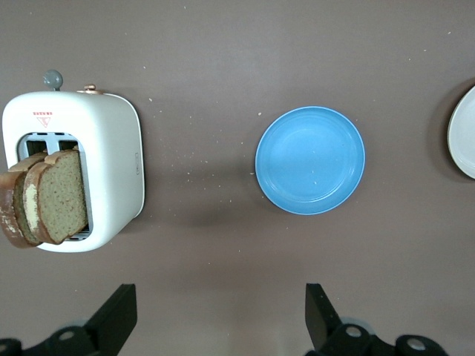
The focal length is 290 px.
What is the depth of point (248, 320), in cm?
62.6
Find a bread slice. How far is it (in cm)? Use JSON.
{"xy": [53, 192], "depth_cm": 33.8}
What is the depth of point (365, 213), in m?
0.569
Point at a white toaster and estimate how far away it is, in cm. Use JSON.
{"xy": [96, 122], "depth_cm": 37.5}
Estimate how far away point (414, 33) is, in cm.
49.0
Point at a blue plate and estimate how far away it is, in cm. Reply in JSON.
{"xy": [310, 152], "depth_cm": 53.1}
